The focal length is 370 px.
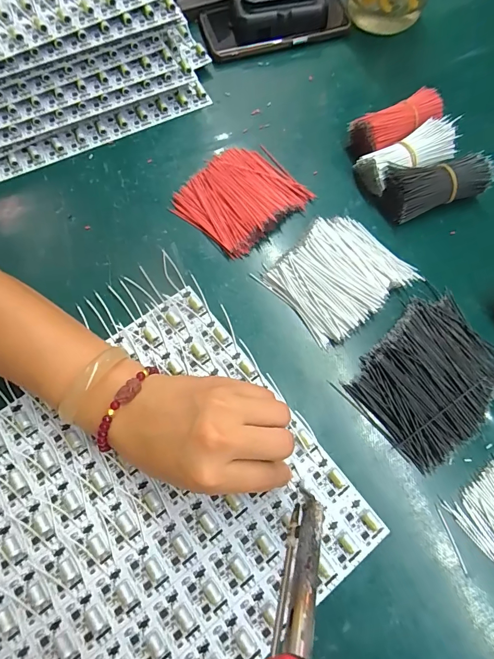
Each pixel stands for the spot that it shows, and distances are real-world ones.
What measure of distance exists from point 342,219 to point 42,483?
32.6 cm

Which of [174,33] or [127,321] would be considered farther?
[174,33]

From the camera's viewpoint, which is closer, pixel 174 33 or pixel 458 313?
pixel 458 313

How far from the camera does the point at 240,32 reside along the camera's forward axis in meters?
0.412

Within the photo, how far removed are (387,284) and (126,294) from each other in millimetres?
223

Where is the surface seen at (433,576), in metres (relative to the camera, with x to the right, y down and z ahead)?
(0.128, 0.169, 0.257)

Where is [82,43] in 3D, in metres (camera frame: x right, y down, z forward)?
(-0.152, -0.265, 0.347)

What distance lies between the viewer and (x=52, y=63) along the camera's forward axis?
0.347 m

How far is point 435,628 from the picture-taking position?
24.7 centimetres

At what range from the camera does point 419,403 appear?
285 millimetres

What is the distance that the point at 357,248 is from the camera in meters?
0.329

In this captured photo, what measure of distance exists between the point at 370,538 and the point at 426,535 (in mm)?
40

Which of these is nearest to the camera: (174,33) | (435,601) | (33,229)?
(435,601)

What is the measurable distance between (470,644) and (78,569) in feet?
0.863

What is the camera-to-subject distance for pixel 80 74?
0.361 meters

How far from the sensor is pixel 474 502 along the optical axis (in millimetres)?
272

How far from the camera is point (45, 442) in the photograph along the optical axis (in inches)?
11.04

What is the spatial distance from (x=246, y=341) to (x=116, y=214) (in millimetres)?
176

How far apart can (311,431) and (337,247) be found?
15.6 centimetres

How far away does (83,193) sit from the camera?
1.181 feet

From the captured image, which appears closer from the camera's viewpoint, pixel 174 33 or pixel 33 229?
pixel 33 229

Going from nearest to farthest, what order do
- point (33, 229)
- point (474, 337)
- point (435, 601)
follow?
point (435, 601) < point (474, 337) < point (33, 229)

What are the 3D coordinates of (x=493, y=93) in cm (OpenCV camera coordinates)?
(28.5, -27.3, 43.4)
